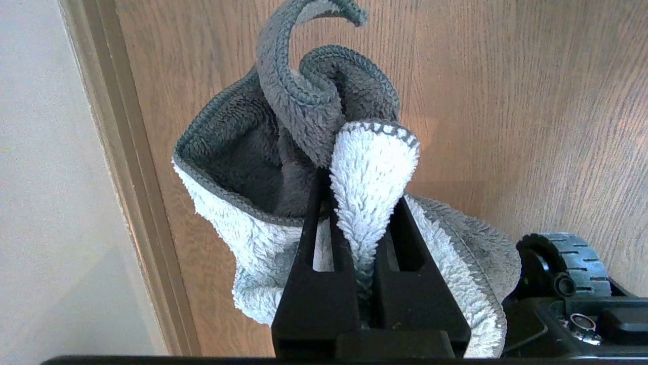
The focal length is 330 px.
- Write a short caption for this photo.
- Gripper holding a grey and white cloth
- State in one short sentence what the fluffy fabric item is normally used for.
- It is normally used for wiping, cleaning or drying surfaces.
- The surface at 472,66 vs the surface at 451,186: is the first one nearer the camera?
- Yep
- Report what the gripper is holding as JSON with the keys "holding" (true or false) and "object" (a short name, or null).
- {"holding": true, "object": "grey and white cloth"}
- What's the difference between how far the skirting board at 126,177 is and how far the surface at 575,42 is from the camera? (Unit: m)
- 0.065 m
